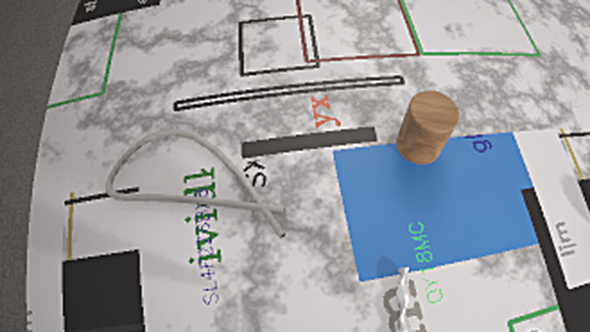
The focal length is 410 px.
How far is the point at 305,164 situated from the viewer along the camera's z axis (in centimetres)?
23.0

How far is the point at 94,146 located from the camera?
241 mm

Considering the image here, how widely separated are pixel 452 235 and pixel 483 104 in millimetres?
98

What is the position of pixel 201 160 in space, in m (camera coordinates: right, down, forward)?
(-0.054, -0.004, 0.233)

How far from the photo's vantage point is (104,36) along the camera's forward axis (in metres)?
0.286

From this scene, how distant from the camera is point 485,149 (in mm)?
232

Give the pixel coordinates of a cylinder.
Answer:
(427, 126)

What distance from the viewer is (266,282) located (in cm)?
20.0

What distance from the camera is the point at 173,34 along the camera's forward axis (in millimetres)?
282

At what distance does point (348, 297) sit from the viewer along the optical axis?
0.195 meters

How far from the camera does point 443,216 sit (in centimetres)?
21.3

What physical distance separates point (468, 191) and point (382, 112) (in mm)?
71

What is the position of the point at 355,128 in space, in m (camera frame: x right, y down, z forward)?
(0.036, -0.022, 0.240)
